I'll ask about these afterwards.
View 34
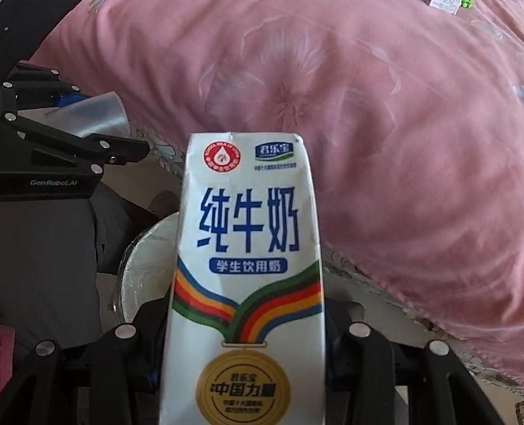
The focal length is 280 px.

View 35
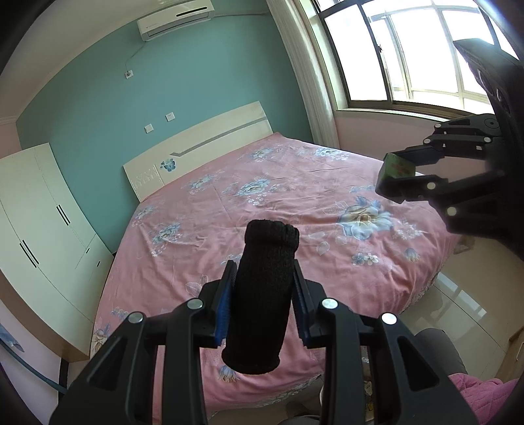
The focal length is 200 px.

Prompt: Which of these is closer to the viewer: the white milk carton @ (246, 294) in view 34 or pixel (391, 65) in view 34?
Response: white milk carton @ (246, 294) in view 34

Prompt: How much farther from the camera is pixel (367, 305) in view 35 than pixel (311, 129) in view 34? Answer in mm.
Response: 243

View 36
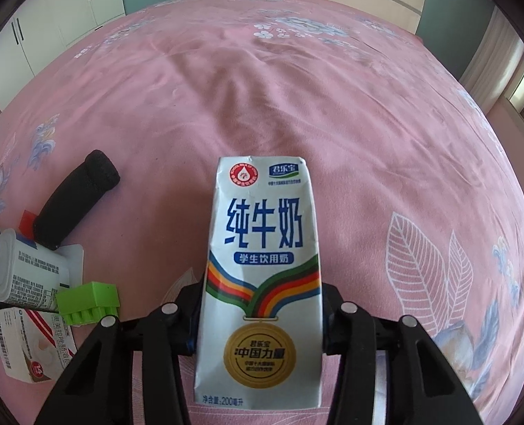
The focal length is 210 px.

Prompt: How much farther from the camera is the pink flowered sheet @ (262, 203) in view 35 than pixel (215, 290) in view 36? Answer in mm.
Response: 947

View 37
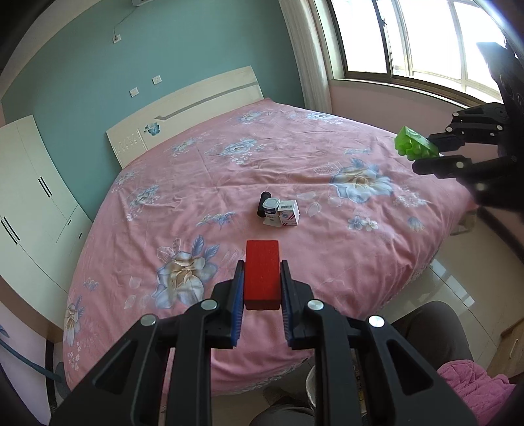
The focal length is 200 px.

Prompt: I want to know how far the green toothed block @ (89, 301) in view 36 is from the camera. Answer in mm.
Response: 78

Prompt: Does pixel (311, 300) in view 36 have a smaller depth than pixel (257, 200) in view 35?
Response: Yes

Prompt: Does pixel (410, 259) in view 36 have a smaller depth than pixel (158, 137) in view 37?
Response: Yes

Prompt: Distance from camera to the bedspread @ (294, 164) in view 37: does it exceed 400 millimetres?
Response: Yes

